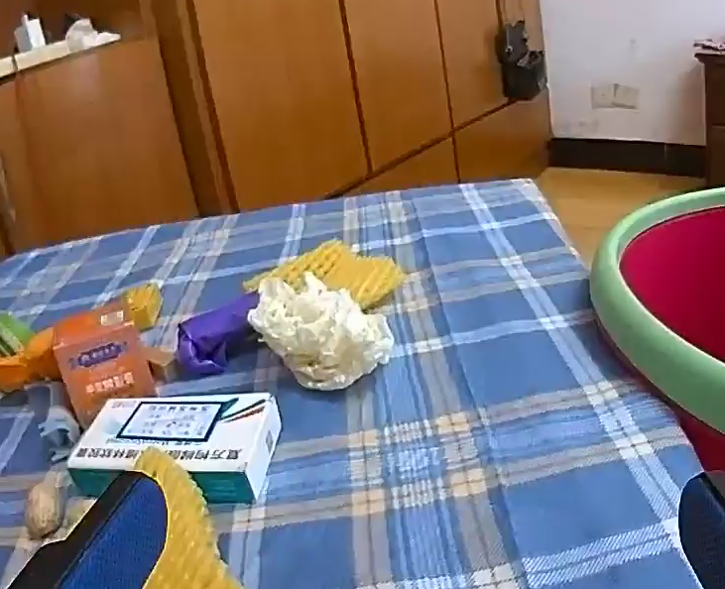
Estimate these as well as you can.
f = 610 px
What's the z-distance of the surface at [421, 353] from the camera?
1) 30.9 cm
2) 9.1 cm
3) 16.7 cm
1
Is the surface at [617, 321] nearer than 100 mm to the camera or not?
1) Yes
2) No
2
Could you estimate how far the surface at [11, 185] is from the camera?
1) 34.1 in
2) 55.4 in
1
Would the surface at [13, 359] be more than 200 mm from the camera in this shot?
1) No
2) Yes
2
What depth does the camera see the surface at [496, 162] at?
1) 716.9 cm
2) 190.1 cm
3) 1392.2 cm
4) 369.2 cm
2
